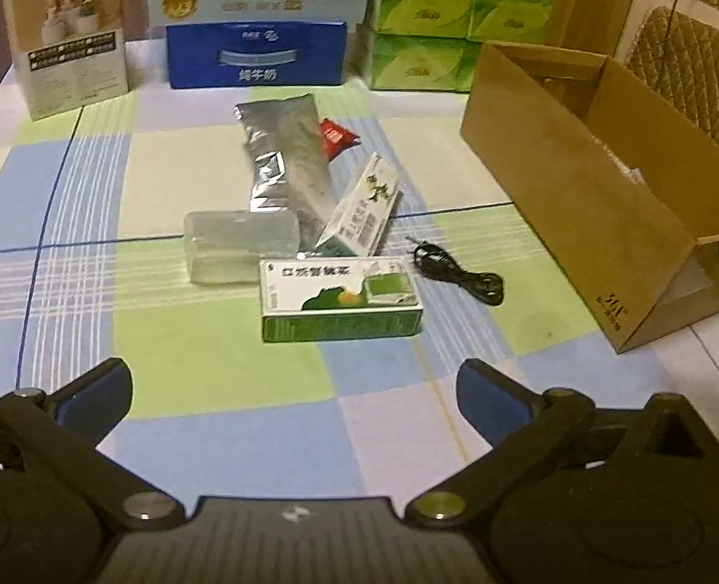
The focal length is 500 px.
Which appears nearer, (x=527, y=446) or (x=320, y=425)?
(x=527, y=446)

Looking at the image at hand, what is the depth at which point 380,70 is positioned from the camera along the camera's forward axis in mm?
615

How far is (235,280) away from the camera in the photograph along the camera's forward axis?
0.384 m

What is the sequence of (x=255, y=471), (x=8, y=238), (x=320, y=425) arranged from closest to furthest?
(x=255, y=471), (x=320, y=425), (x=8, y=238)

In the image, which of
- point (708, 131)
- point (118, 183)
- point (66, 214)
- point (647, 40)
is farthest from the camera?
point (647, 40)

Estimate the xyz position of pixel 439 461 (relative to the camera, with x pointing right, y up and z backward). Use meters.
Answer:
(0.054, -0.112, -0.311)

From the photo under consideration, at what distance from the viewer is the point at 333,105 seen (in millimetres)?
592

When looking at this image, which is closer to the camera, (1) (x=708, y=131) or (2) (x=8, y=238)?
(2) (x=8, y=238)

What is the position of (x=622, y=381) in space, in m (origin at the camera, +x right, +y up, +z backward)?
(0.225, -0.080, -0.377)

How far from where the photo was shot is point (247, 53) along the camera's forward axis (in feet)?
1.829

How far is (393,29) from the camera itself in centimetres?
57.2

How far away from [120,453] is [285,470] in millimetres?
104

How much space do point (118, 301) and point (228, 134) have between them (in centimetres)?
25.2

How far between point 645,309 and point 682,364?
0.103 m

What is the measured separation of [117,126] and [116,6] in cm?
14.6

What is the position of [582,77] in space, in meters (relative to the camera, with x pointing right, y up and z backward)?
(0.304, 0.272, -0.567)

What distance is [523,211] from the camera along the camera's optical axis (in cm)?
49.8

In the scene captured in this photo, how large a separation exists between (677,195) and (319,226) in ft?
1.441

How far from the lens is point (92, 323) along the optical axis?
0.332m

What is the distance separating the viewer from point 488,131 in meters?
0.532

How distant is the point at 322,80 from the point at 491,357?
17.15 inches

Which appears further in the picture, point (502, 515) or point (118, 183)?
point (118, 183)

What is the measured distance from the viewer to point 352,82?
2.105 ft
